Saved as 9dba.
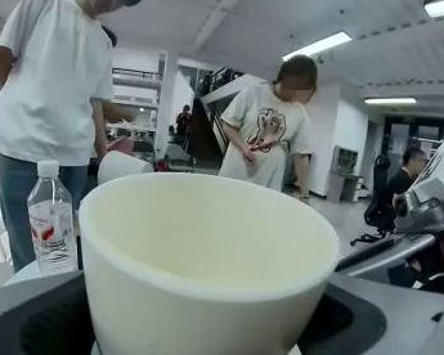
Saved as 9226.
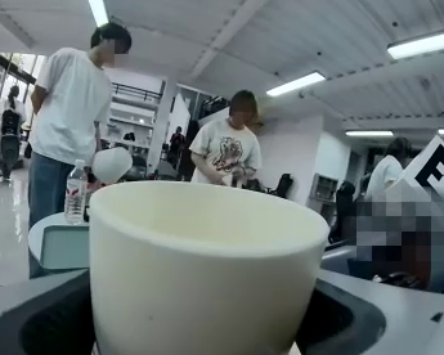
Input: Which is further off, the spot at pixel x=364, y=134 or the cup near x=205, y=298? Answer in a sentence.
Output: That would be the spot at pixel x=364, y=134.
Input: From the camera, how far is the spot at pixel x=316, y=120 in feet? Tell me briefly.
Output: Depth: 15 ft.
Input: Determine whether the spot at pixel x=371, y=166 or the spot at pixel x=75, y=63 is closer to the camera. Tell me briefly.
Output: The spot at pixel x=75, y=63, it seems.
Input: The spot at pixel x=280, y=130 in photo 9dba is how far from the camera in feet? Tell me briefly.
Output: Depth: 4 ft.
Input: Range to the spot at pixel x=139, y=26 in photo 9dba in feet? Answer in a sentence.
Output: That's 9 ft.
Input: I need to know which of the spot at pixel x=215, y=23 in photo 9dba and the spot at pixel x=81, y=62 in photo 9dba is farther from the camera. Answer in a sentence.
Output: The spot at pixel x=215, y=23 in photo 9dba is further away.
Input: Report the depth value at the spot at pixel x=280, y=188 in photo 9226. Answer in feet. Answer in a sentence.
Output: I'd estimate 17 ft.
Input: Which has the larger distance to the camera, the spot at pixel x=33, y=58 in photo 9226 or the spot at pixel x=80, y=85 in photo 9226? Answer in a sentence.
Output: I'd go with the spot at pixel x=33, y=58 in photo 9226.
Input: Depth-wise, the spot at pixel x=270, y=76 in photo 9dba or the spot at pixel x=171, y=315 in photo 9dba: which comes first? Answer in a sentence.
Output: That would be the spot at pixel x=171, y=315 in photo 9dba.
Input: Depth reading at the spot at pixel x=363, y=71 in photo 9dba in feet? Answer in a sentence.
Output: The spot at pixel x=363, y=71 in photo 9dba sits about 11 ft away.
